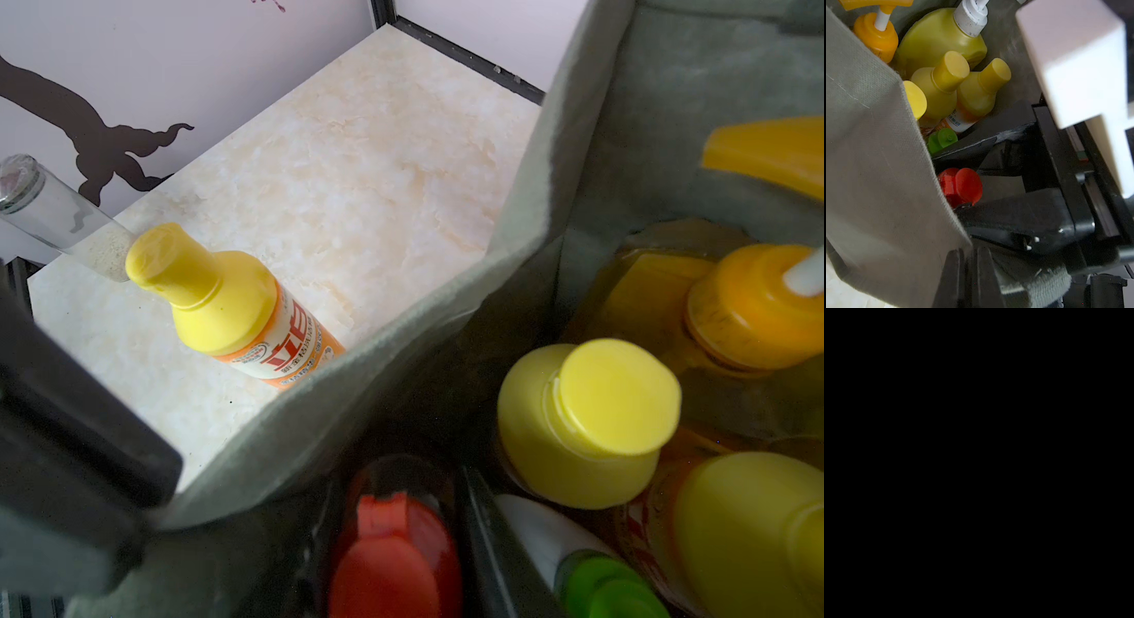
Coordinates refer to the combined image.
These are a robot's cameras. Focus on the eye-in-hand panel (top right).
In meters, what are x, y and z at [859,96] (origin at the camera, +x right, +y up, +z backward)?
(-0.058, 0.026, -0.100)

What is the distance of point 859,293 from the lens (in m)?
0.291

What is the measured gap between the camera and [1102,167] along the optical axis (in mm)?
119

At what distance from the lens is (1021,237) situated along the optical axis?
128mm

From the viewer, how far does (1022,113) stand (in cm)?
14.2

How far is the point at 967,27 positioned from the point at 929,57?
54 millimetres

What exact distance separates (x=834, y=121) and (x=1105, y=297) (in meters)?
0.507

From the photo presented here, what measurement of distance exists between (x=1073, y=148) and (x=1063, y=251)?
53mm

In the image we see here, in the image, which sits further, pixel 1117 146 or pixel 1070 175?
pixel 1070 175

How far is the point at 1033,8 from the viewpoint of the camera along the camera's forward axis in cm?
6.7

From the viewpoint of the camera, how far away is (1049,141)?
0.422 feet

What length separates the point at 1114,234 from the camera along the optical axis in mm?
106

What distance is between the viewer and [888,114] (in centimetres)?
9.8

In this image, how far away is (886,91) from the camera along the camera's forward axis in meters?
0.093

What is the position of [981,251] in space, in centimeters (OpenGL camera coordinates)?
(0.0, -3.7, -9.1)

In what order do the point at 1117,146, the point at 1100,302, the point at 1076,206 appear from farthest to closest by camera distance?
the point at 1100,302 → the point at 1076,206 → the point at 1117,146

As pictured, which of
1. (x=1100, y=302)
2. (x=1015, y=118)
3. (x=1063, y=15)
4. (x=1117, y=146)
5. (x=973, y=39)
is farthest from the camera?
(x=1100, y=302)

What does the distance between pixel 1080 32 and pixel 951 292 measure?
79 mm

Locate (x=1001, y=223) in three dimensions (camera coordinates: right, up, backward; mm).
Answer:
(11, -33, -115)

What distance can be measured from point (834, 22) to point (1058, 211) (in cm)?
12.6

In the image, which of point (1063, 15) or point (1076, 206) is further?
point (1076, 206)

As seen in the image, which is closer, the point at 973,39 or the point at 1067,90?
the point at 1067,90

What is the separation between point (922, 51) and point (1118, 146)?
233mm
